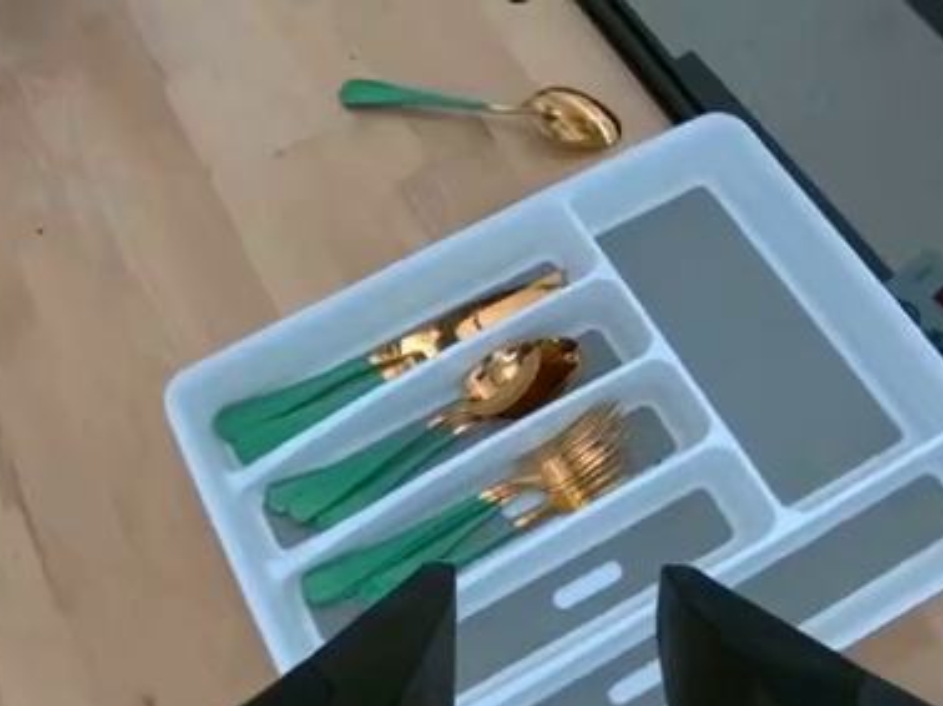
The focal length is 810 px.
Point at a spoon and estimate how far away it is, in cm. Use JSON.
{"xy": [577, 123], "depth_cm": 55.4}
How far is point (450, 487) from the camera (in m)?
0.453
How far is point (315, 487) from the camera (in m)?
0.467
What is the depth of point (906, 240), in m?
1.469
